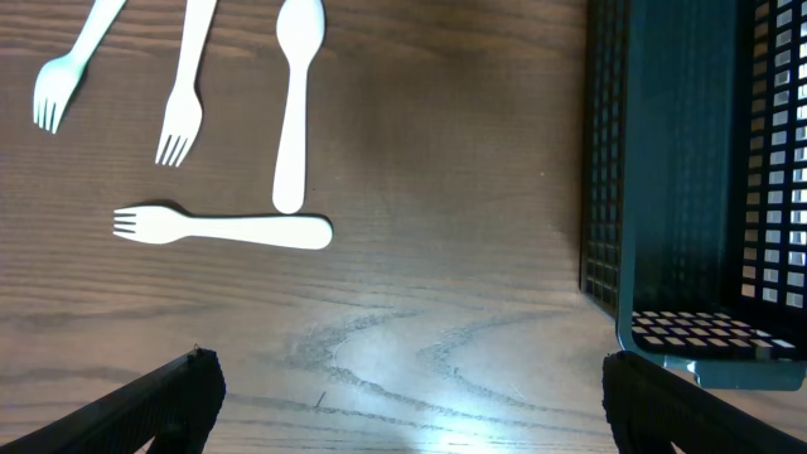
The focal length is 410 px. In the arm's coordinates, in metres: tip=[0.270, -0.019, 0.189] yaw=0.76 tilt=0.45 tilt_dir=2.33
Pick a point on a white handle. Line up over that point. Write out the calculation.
White handle: pixel (304, 232)
Going straight down, the gripper lands at: (403, 273)
Gap right in the image: about -0.071 m
Gap up in the image: about 0.029 m
Image right, in the arm's axes = (cos(yaw), sin(yaw)) = (cos(0.76), sin(0.76)) = (0.725, 0.689)
Image up, in the arm's axes = (-sin(yaw), cos(yaw)) = (-0.689, 0.725)
Move = gap right * image right + gap up * image up = -0.071 * (0.725, 0.689) + 0.029 * (-0.689, 0.725) = (-0.071, -0.028) m
New position = tip + move = (0.270, -0.019) + (-0.071, -0.028) = (0.199, -0.047) m
Length of the move = sqrt((-0.071)^2 + (-0.028)^2) = 0.076 m
Already lined up (within 0.02 m)? 0.076 >= 0.02, so no
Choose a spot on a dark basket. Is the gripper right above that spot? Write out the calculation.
Dark basket: pixel (694, 259)
Going straight down, the gripper lands at: (403, 273)
Gap right in the image: about 0.208 m
Gap up in the image: about 0.013 m
Image right, in the arm's axes = (cos(yaw), sin(yaw)) = (cos(0.76), sin(0.76)) = (0.725, 0.689)
Image up, in the arm's axes = (-sin(yaw), cos(yaw)) = (-0.689, 0.725)
Move = gap right * image right + gap up * image up = 0.208 * (0.725, 0.689) + 0.013 * (-0.689, 0.725) = (0.142, 0.153) m
New position = tip + move = (0.270, -0.019) + (0.142, 0.153) = (0.412, 0.134) m
Length of the move = sqrt(0.142^2 + 0.153^2) = 0.209 m
Lined up (within 0.02 m)? 0.209 >= 0.02, so no
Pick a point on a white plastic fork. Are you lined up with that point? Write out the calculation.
White plastic fork: pixel (183, 107)
Going straight down, the gripper lands at: (403, 273)
Gap right in the image: about -0.159 m
Gap up in the image: about 0.118 m
Image right, in the arm's axes = (cos(yaw), sin(yaw)) = (cos(0.76), sin(0.76)) = (0.725, 0.689)
Image up, in the arm's axes = (-sin(yaw), cos(yaw)) = (-0.689, 0.725)
Move = gap right * image right + gap up * image up = -0.159 * (0.725, 0.689) + 0.118 * (-0.689, 0.725) = (-0.197, -0.024) m
New position = tip + move = (0.270, -0.019) + (-0.197, -0.024) = (0.073, -0.043) m
Length of the move = sqrt((-0.197)^2 + (-0.024)^2) = 0.198 m
Lined up (within 0.02 m)? 0.198 >= 0.02, so no
